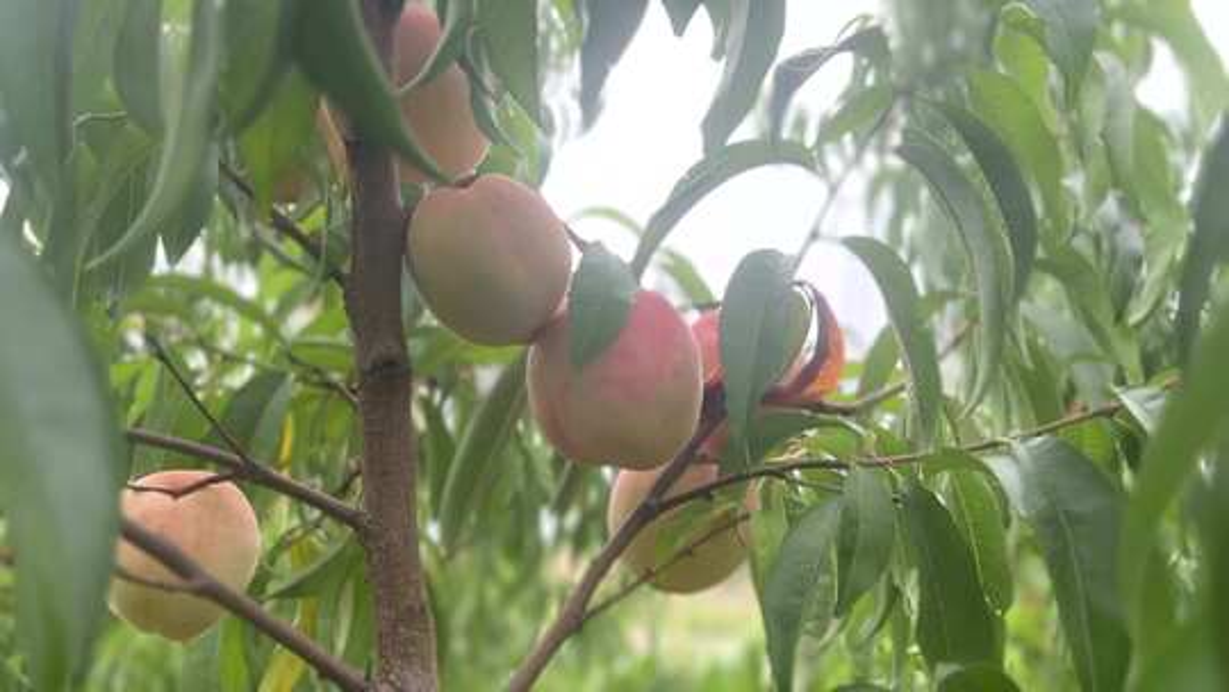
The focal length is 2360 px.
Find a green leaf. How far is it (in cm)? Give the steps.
Pixel: (975, 246)
Edges: (927, 135), (988, 390)
Span in the image = sqrt((988 - 927)^2 + (390 - 135)^2) = 262 px
Actual span: about 10.3 cm
Depth = focal length * actual span / span in the image = 2360 * 10.3 / 262 = 92.8 cm
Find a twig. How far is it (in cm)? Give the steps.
Pixel: (884, 460)
Edges: (661, 506), (1120, 410)
Span in the image = sqrt((1120 - 661)^2 + (506 - 410)^2) = 469 px
Actual span: about 18.9 cm
Depth = focal length * actual span / span in the image = 2360 * 18.9 / 469 = 95.1 cm
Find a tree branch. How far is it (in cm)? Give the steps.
Pixel: (253, 474)
Edges: (128, 429), (363, 517)
Span in the image = sqrt((363 - 128)^2 + (517 - 429)^2) = 251 px
Actual span: about 10.0 cm
Depth = focal length * actual span / span in the image = 2360 * 10.0 / 251 = 94.0 cm
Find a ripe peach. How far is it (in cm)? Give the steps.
Pixel: (620, 390)
Edges: (538, 419), (697, 360)
Span in the image = sqrt((697 - 538)^2 + (419 - 360)^2) = 170 px
Actual span: about 7.1 cm
Depth = focal length * actual span / span in the image = 2360 * 7.1 / 170 = 98.6 cm
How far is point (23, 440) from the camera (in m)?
0.612
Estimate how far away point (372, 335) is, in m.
0.953
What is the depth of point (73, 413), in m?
0.620
